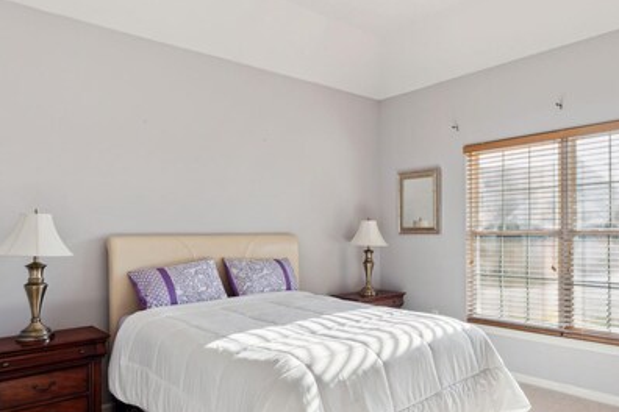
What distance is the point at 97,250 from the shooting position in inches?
134

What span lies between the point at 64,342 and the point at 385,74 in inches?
145

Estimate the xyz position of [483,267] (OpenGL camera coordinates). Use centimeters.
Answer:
(157, -56, -415)

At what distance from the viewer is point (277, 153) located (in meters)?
4.39

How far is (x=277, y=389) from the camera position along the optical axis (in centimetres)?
176

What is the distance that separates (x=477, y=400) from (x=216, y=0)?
321 cm

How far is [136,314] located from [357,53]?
304 cm

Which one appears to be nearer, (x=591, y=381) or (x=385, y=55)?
(x=591, y=381)

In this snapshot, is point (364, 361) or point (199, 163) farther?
point (199, 163)

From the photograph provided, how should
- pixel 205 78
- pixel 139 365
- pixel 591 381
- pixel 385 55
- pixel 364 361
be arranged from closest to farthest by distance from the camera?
pixel 364 361 → pixel 139 365 → pixel 591 381 → pixel 205 78 → pixel 385 55

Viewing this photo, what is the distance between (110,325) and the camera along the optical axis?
332cm

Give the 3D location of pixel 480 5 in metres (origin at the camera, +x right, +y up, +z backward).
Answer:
(1.33, 1.53, -3.75)

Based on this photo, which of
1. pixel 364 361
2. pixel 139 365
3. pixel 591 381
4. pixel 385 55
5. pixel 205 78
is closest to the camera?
pixel 364 361

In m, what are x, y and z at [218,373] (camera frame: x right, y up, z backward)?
(-0.39, -0.73, -2.04)

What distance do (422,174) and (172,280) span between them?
101 inches

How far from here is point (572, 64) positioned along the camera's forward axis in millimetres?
3576

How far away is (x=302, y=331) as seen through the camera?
95.9 inches

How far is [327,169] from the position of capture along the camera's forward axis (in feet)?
15.6

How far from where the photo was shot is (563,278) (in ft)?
11.7

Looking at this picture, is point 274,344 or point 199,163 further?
point 199,163

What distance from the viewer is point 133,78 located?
3658mm

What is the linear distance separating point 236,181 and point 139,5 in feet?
4.64

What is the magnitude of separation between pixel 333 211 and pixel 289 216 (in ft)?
1.75
